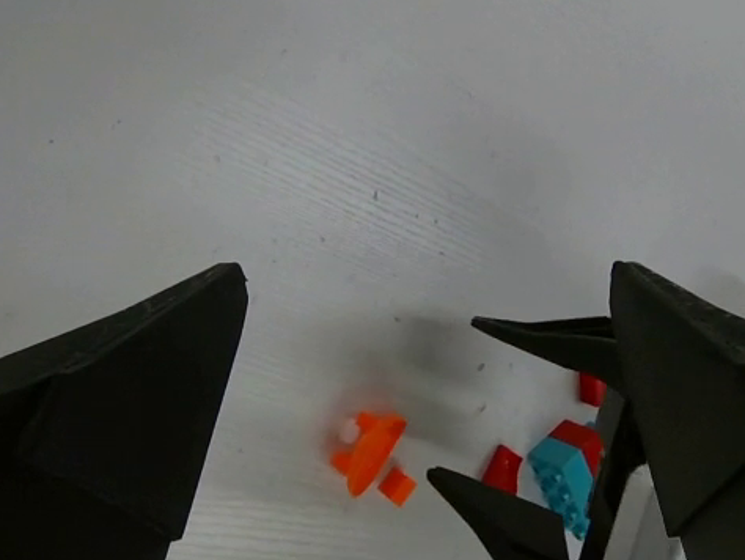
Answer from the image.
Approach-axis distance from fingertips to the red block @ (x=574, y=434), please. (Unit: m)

0.061 meters

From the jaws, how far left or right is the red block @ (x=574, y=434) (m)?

0.092 meters to the right

